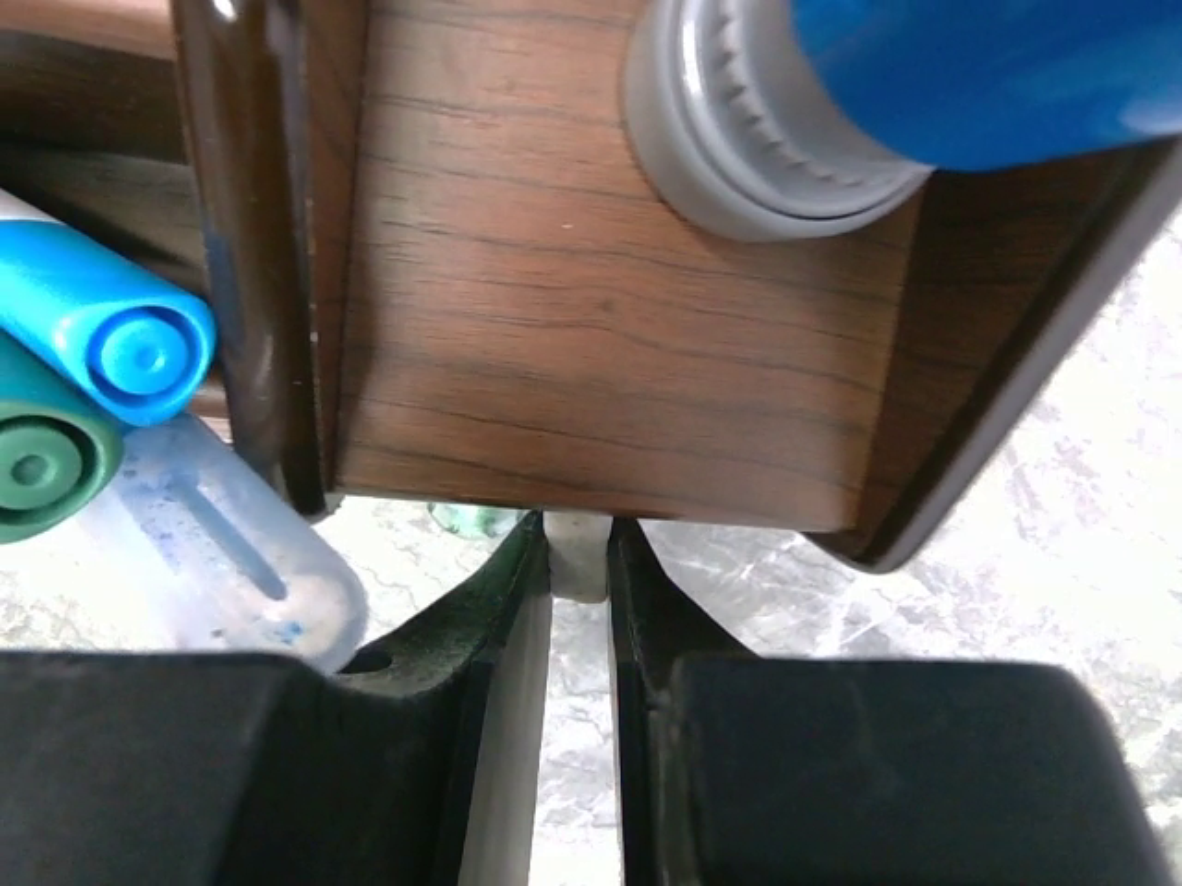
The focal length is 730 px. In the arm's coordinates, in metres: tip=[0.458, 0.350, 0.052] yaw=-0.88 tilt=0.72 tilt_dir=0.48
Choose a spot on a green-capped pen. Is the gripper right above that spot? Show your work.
Green-capped pen: at (36, 473)
Going straight down, the gripper lands at: (579, 529)
Error right in the image ≈ -0.054 m
Error up in the image ≈ 0.032 m
Image right, in the arm's axes = (cos(yaw), sin(yaw)) = (cos(-0.88), sin(-0.88)) = (0.637, -0.771)
Image up, in the arm's axes = (-sin(yaw), cos(yaw)) = (0.771, 0.637)
Move = error right × image right + error up × image up = -0.054 × (0.637, -0.771) + 0.032 × (0.771, 0.637) = (-0.010, 0.062) m
New position = tip + move = (0.458, 0.350) + (-0.010, 0.062) = (0.448, 0.412) m
Distance to move = √((-0.010)² + 0.062²) = 0.063 m
Lined up (within 0.02 m)? 0.063 ≥ 0.02, so no
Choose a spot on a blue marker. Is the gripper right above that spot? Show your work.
Blue marker: at (111, 333)
Going straight down, the gripper lands at: (579, 529)
Error right in the image ≈ -0.049 m
Error up in the image ≈ 0.043 m
Image right, in the arm's axes = (cos(yaw), sin(yaw)) = (cos(-0.88), sin(-0.88)) = (0.637, -0.771)
Image up, in the arm's axes = (-sin(yaw), cos(yaw)) = (0.771, 0.637)
Move = error right × image right + error up × image up = -0.049 × (0.637, -0.771) + 0.043 × (0.771, 0.637) = (0.002, 0.065) m
New position = tip + move = (0.458, 0.350) + (0.002, 0.065) = (0.460, 0.415) m
Distance to move = √(0.002² + 0.065²) = 0.065 m
Lined up (within 0.02 m)? 0.065 ≥ 0.02, so no
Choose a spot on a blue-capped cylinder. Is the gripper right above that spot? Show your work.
Blue-capped cylinder: at (924, 74)
Going straight down, the gripper lands at: (579, 529)
Error right in the image ≈ 0.007 m
Error up in the image ≈ 0.057 m
Image right, in the arm's axes = (cos(yaw), sin(yaw)) = (cos(-0.88), sin(-0.88)) = (0.637, -0.771)
Image up, in the arm's axes = (-sin(yaw), cos(yaw)) = (0.771, 0.637)
Move = error right × image right + error up × image up = 0.007 × (0.637, -0.771) + 0.057 × (0.771, 0.637) = (0.048, 0.031) m
New position = tip + move = (0.458, 0.350) + (0.048, 0.031) = (0.506, 0.381) m
Distance to move = √(0.048² + 0.031²) = 0.057 m
Lined up (within 0.02 m)? 0.057 ≥ 0.02, so no
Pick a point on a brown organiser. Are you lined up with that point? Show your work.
Brown organiser: at (610, 333)
Going straight down, the gripper lands at: (579, 529)
Error right in the image ≈ -0.003 m
Error up in the image ≈ 0.042 m
Image right, in the arm's axes = (cos(yaw), sin(yaw)) = (cos(-0.88), sin(-0.88)) = (0.637, -0.771)
Image up, in the arm's axes = (-sin(yaw), cos(yaw)) = (0.771, 0.637)
Move = error right × image right + error up × image up = -0.003 × (0.637, -0.771) + 0.042 × (0.771, 0.637) = (0.030, 0.029) m
New position = tip + move = (0.458, 0.350) + (0.030, 0.029) = (0.488, 0.379) m
Distance to move = √(0.030² + 0.029²) = 0.042 m
Lined up (within 0.02 m)? 0.042 ≥ 0.02, so no
